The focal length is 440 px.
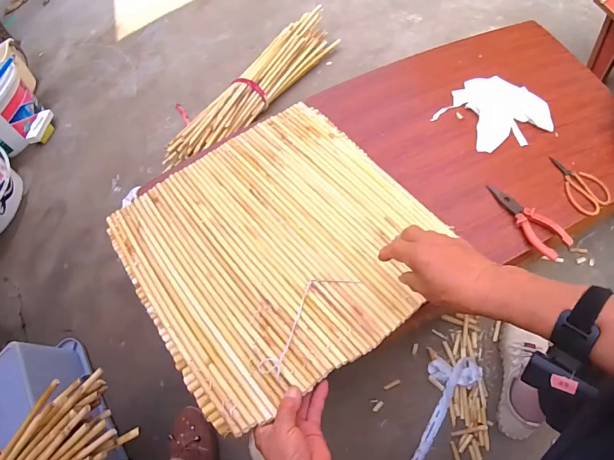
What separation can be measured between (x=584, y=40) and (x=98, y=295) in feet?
4.940

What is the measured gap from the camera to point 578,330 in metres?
0.277

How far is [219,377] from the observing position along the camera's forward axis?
45.7cm

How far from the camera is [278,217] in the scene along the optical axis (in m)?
0.617

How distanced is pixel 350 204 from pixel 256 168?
0.166m

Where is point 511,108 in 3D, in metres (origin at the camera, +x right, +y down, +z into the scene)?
(0.344, -0.225, 0.678)

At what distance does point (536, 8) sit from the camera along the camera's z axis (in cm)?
108.1

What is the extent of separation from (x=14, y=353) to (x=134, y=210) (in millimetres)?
473

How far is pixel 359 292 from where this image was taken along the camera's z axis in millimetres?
531

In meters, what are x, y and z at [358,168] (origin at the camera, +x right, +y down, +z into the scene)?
(0.078, -0.095, 0.667)

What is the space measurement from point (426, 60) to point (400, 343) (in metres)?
0.545

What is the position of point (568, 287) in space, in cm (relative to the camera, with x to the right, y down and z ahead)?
(21.2, 4.3, 30.7)

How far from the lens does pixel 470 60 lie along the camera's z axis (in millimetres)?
757

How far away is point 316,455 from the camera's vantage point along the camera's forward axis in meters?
0.385

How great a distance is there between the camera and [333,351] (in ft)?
1.561

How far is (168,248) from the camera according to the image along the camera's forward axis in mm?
595
